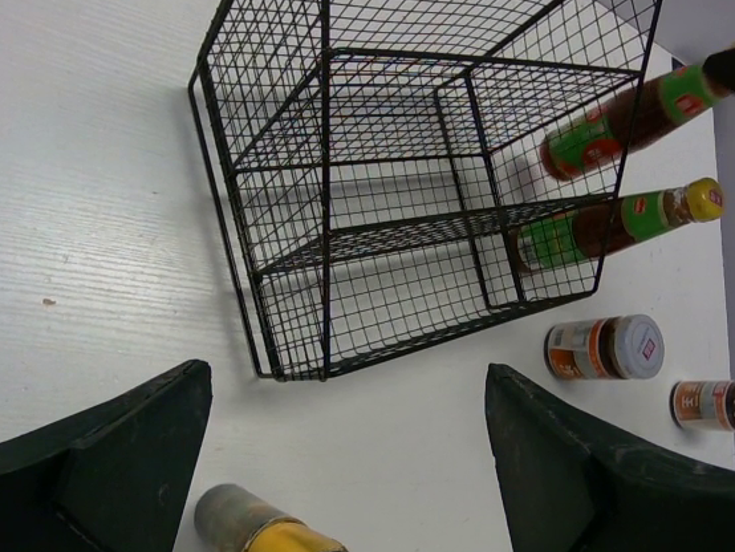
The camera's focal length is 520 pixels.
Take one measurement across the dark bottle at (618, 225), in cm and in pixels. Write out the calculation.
True size ≈ 17.7 cm
Edge pixels: (516, 252), (724, 198)
Size in pixels = √((724 − 516)² + (252 − 198)²) = 215 px
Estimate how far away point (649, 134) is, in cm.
42.3
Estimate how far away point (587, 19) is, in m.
0.665
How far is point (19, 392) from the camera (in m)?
0.311
